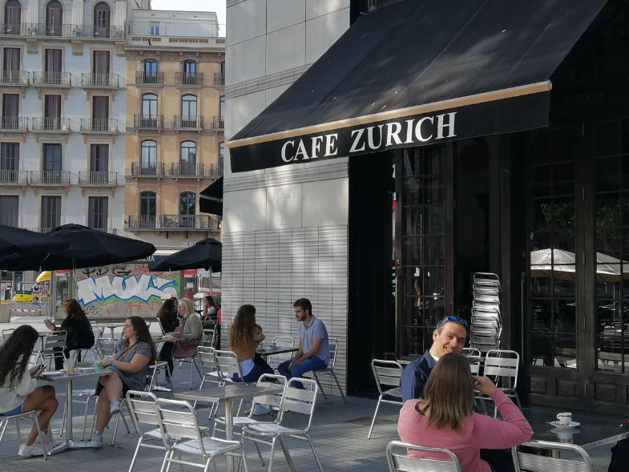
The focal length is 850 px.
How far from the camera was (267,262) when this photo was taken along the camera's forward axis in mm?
13699

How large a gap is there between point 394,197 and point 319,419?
11.5 ft

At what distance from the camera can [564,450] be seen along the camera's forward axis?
4.82 metres

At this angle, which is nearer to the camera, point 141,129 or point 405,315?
point 405,315

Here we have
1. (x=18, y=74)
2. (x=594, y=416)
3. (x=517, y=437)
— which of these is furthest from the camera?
(x=18, y=74)

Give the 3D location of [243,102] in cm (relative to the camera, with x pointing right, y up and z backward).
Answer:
(-118, 223, -1434)

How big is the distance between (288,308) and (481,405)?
7.53 meters

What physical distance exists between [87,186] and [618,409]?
5041 centimetres

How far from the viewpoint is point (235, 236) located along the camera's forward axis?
47.2ft

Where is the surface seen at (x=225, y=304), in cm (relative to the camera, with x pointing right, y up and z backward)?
(-150, -116, -1445)

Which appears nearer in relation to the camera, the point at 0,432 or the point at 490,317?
the point at 0,432

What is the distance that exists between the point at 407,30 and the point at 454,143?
1.65 meters

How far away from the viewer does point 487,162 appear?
11344 millimetres

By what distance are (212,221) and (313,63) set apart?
44.7m

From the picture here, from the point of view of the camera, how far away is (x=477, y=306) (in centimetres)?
1121

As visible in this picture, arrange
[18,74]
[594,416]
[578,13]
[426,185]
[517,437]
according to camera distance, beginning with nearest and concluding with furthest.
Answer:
[517,437], [578,13], [594,416], [426,185], [18,74]

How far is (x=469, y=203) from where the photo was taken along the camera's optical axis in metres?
11.5

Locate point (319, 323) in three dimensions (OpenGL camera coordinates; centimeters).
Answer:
(7, -116, -1131)

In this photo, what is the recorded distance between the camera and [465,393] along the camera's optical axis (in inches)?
184

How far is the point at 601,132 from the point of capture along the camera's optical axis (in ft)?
33.3

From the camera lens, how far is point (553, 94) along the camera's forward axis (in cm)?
1064

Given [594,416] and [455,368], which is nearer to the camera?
[455,368]

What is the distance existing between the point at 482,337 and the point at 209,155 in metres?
47.2
